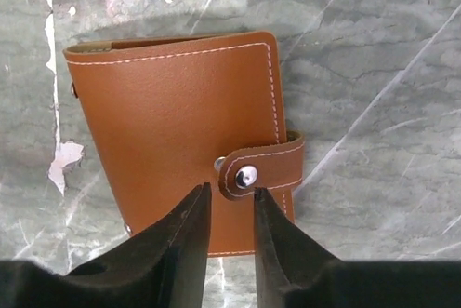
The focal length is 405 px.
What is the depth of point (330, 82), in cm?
16.1
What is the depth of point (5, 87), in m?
0.166
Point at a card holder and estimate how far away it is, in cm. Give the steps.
Location: (178, 140)
Edges: (98, 152), (304, 140)
Size in the image = sqrt((304 - 98)^2 + (152 - 140)^2) = 206 px
True size: about 8.3 cm
Depth = focal length * true size / size in the image = 405 * 8.3 / 206 = 16.3 cm
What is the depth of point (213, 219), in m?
0.177
